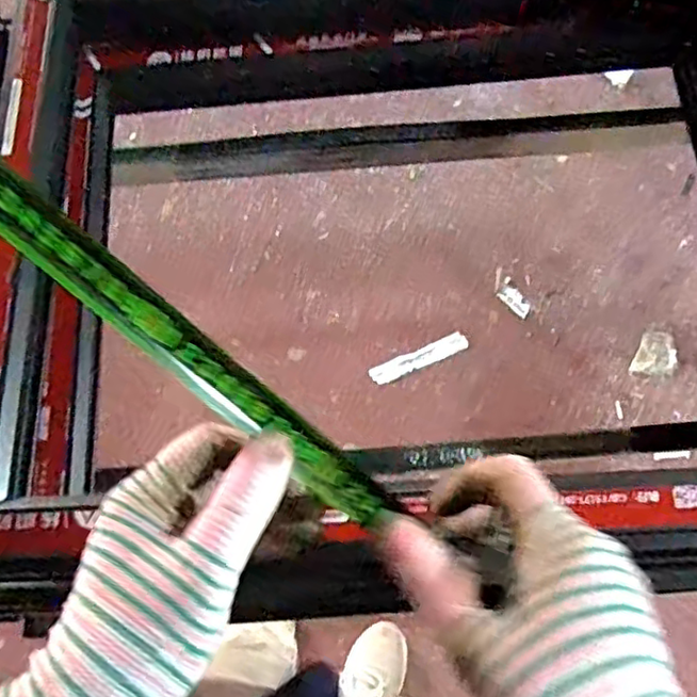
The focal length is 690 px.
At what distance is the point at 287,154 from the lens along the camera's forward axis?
28.28 inches

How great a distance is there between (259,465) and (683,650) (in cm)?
136.7

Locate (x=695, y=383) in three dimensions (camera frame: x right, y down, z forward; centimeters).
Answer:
(75.8, 7.6, 150.5)

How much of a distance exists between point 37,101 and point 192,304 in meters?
1.11

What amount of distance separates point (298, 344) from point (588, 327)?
0.67 metres

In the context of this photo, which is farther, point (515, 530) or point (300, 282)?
point (300, 282)

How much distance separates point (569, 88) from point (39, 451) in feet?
5.51

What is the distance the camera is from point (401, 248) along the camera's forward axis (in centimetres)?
168.3

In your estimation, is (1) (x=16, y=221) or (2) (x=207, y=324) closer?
(1) (x=16, y=221)

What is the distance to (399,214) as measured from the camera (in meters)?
1.71

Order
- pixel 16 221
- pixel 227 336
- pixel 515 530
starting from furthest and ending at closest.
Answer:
1. pixel 227 336
2. pixel 515 530
3. pixel 16 221

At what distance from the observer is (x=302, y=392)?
1562mm

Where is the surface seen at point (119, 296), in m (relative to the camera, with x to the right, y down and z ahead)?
(-0.092, -0.021, 0.277)

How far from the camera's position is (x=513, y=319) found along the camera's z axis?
5.302 feet

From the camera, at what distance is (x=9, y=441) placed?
462 millimetres

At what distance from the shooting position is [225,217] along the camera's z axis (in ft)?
5.66

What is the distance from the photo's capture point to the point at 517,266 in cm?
166.1

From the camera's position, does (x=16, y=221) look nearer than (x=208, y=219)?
Yes

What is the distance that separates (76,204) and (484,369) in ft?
3.65

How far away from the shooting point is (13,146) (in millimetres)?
535

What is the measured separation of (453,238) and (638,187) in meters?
0.48

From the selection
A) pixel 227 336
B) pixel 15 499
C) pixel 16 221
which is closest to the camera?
pixel 16 221

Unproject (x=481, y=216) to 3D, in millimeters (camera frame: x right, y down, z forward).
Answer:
(327, -325, 1698)
